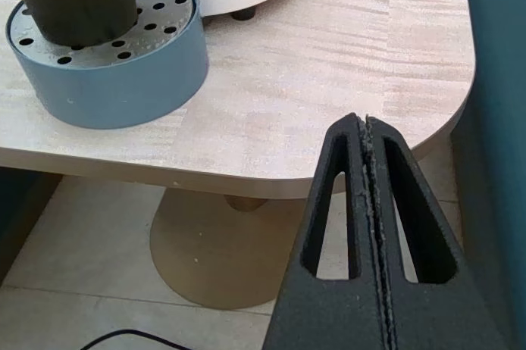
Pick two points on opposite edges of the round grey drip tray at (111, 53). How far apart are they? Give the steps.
Physical size: about 11.2 cm
Edges: (29, 79), (202, 25)
Size in the image = sqrt((202 - 29)^2 + (79 - 25)^2) = 181 px
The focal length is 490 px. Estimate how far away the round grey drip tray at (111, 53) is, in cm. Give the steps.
Distance from the camera = focal length * physical size / size in the image = 490 * 11.2 / 181 = 30.3 cm
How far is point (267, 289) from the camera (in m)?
1.040
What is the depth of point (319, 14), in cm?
41.5
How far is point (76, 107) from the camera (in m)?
0.304
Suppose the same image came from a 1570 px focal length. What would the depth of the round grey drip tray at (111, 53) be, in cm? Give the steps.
Distance from the camera = focal length * physical size / size in the image = 1570 * 11.2 / 181 = 97.1 cm
